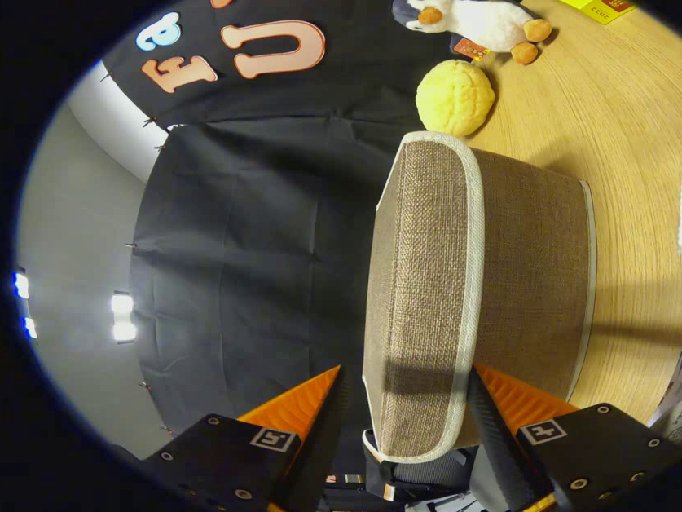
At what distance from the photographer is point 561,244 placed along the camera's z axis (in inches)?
5.75

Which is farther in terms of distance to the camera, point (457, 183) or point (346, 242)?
point (346, 242)

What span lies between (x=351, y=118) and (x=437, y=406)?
1.038m

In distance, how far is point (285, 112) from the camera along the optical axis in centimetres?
92.9

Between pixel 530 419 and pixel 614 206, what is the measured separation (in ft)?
0.668

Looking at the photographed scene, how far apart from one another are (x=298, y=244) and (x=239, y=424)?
0.946m

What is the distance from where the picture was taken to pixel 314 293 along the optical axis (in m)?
0.990

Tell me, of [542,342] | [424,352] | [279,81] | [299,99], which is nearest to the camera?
[424,352]

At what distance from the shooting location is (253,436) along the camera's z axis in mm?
68

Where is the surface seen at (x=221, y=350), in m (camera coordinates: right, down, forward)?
(-0.550, 0.457, 1.029)

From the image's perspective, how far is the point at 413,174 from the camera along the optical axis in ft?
0.413

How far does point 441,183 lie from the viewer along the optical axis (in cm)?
12.2

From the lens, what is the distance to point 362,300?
37.93 inches

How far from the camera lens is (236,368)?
1.017m

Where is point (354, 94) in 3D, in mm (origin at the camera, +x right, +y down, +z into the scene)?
(11, -663, 797)

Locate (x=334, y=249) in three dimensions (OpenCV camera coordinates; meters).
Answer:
(-0.025, -0.026, 0.985)

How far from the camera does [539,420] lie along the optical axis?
0.193 feet

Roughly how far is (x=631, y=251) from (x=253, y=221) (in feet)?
3.594

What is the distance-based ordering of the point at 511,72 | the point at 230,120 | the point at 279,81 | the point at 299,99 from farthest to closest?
the point at 230,120, the point at 299,99, the point at 279,81, the point at 511,72

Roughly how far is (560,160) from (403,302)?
253mm

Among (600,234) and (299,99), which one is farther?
(299,99)

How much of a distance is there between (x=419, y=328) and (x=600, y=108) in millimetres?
279

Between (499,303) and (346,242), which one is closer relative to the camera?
(499,303)
